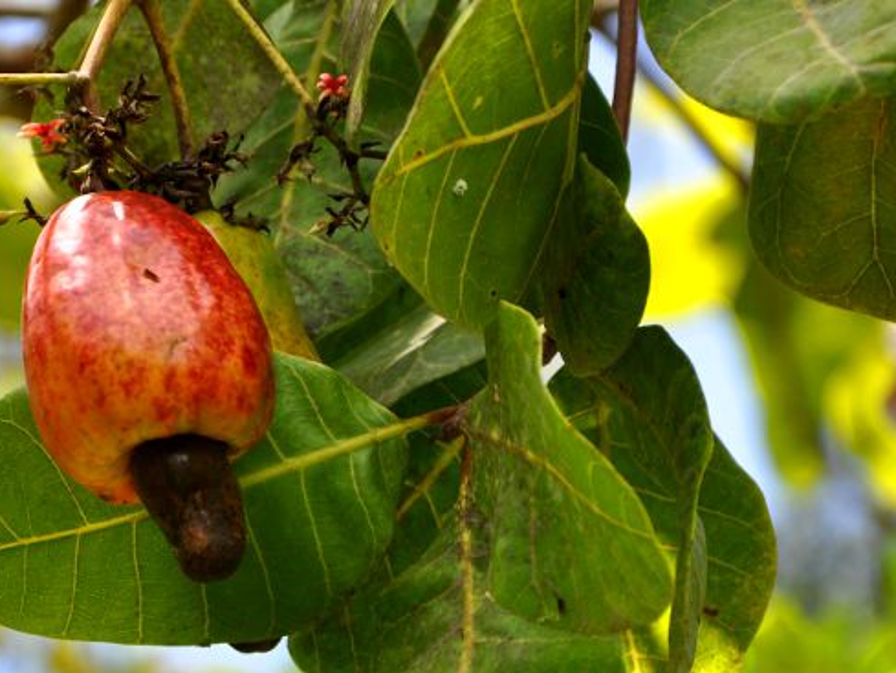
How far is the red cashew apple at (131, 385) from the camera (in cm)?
81.2
